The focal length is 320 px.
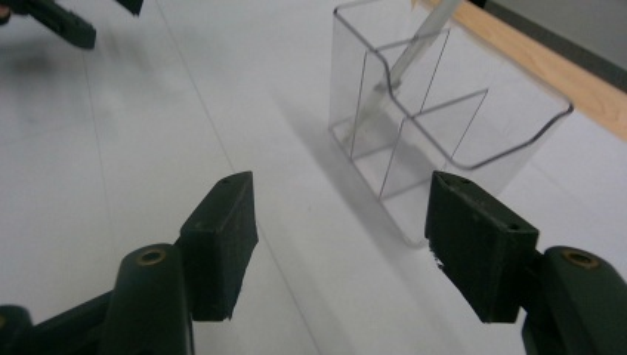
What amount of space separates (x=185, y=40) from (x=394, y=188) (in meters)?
0.29

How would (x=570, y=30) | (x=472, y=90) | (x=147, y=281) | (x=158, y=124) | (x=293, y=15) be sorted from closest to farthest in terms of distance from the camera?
(x=147, y=281) < (x=472, y=90) < (x=158, y=124) < (x=293, y=15) < (x=570, y=30)

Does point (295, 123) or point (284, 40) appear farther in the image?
point (284, 40)

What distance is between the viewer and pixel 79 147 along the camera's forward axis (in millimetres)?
262

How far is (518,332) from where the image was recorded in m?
0.18

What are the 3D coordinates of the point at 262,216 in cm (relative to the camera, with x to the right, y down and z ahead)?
(-3.5, 2.7, 22.4)

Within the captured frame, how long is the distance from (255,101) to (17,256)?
0.670 feet

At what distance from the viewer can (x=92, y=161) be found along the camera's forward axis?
253 millimetres

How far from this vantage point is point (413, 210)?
199mm

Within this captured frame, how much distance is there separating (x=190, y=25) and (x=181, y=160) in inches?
8.08

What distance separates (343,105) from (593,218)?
0.628 feet

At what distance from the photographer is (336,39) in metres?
0.20

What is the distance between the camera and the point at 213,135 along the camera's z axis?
0.884ft

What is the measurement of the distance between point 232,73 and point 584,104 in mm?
356

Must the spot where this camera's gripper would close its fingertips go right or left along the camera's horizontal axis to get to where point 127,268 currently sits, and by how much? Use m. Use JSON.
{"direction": "left", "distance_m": 0.046}

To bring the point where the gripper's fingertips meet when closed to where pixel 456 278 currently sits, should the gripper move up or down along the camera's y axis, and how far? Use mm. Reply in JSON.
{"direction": "down", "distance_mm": 19}

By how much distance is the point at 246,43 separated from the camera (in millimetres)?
351

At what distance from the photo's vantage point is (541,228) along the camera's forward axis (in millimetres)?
217

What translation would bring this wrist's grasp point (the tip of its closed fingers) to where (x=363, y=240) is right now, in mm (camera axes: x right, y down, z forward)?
(25, 33, 100)

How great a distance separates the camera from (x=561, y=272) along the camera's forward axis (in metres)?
0.06

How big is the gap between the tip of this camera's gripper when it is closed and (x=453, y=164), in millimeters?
64

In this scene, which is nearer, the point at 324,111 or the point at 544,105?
the point at 544,105

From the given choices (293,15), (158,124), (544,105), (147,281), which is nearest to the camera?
(147,281)

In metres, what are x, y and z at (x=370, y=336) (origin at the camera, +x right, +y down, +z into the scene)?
(0.033, 0.089, 0.178)

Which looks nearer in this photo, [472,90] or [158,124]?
[472,90]

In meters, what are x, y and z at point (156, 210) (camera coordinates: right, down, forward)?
(-0.110, 0.023, 0.226)

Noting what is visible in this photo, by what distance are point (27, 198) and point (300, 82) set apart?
238mm
